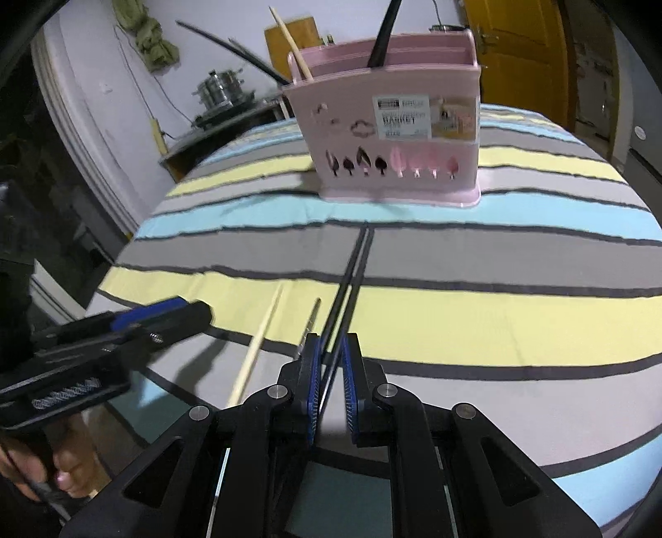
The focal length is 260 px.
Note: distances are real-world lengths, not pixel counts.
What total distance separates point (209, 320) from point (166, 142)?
152.6cm

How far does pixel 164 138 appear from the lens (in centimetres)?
106.8

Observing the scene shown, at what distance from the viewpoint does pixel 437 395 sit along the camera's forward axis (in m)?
0.102

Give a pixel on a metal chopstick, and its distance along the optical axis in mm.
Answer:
(311, 320), 148 mm

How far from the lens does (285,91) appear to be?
152mm

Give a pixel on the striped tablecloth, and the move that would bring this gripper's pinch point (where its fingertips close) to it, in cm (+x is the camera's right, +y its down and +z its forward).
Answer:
(496,323), offset (8.8, -1.2, -1.6)

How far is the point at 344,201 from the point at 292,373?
0.530 feet

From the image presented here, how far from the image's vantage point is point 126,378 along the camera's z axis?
0.066 meters

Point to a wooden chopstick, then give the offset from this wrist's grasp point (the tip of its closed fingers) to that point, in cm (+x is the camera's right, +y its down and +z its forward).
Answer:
[256, 343], offset (-4.5, 0.3, 1.9)

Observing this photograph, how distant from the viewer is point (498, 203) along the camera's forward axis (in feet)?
0.537

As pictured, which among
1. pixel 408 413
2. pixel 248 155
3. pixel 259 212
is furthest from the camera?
pixel 248 155

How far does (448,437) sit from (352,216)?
0.168m

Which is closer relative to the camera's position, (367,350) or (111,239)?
(367,350)

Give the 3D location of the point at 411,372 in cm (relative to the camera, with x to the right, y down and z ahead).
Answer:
(4.0, 4.6, 11.3)

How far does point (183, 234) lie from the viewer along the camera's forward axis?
0.269 meters

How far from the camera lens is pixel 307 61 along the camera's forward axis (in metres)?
0.166

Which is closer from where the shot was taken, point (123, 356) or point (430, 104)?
point (123, 356)

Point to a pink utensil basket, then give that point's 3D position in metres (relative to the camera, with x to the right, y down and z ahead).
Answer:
(393, 123), at (0.044, -0.106, 0.148)

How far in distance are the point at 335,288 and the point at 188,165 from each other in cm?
154.3

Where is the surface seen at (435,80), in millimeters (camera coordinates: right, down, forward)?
(65, -121, 111)

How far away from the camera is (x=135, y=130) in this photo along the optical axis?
0.861 metres
